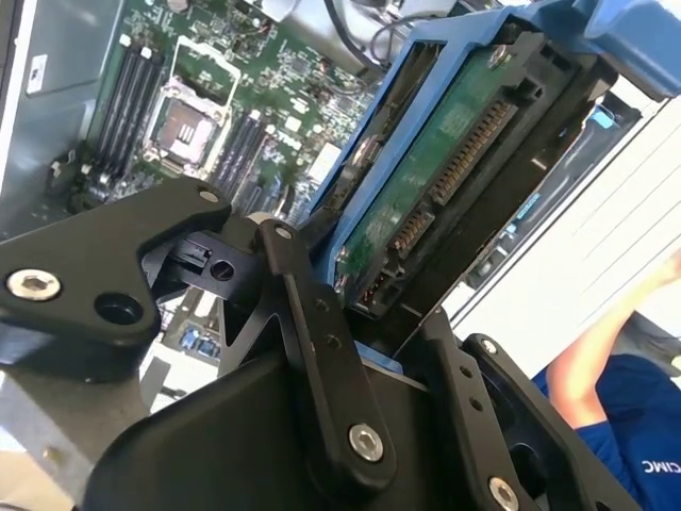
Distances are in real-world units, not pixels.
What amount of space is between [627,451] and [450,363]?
993 millimetres

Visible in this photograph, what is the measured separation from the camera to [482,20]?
10.9cm

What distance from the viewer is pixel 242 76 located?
0.431 m

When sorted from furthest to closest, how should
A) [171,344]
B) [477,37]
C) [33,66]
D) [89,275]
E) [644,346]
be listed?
1. [644,346]
2. [171,344]
3. [33,66]
4. [477,37]
5. [89,275]

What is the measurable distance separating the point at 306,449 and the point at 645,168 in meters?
0.586

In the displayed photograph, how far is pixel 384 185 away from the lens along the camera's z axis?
126 mm

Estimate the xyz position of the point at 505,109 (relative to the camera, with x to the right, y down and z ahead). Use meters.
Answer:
(0.038, -0.032, 0.094)

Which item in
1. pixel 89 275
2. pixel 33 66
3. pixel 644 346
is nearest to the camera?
pixel 89 275

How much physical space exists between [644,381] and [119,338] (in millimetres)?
1217

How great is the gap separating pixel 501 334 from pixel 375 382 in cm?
59.8

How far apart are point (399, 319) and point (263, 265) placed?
3.9 cm

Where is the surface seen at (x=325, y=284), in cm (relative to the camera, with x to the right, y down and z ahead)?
(-0.3, 0.7, 9.9)

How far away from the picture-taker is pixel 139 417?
0.213ft

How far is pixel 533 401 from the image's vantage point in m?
0.103

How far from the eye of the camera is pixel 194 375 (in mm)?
657

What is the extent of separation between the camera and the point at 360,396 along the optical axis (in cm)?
7.4

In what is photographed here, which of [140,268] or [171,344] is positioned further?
[171,344]

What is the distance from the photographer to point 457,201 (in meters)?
0.100

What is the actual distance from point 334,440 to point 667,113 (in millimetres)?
577

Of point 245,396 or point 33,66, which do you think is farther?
point 33,66

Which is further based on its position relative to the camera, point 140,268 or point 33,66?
point 33,66

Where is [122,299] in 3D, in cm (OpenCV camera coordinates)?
(-3.6, 0.8, 7.0)

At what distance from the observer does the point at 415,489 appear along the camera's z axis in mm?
72
